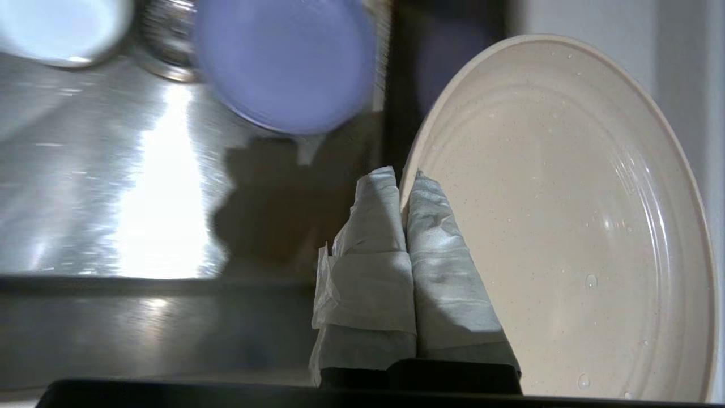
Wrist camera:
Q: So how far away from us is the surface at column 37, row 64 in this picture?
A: roughly 0.334 m
